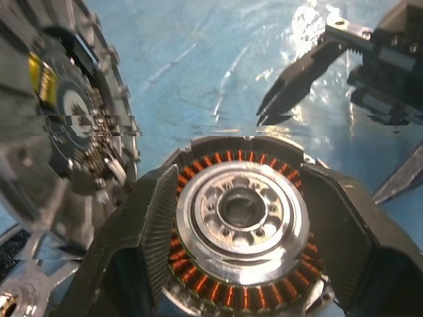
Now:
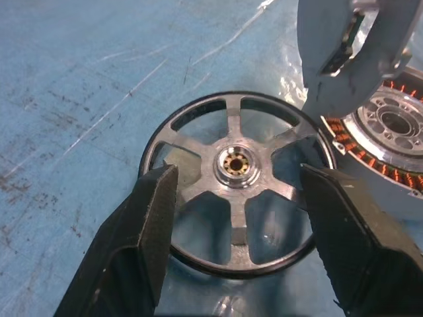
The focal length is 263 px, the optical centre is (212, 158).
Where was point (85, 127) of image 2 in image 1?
out of view
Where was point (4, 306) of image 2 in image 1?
out of view
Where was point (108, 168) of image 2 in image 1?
out of view
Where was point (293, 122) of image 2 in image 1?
hidden
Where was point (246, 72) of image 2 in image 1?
hidden
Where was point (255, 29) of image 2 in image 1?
[139, 107]
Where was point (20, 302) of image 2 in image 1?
out of view
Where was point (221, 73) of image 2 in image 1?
hidden
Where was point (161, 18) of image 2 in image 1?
hidden
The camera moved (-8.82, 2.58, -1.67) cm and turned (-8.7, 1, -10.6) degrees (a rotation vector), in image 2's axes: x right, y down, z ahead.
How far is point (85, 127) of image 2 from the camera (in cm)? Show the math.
In image 1: out of view, so can't triangulate
Depth ≈ 14.5 cm
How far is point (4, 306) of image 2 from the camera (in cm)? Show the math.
In image 1: out of view, so can't triangulate
Depth ≈ 9.6 cm
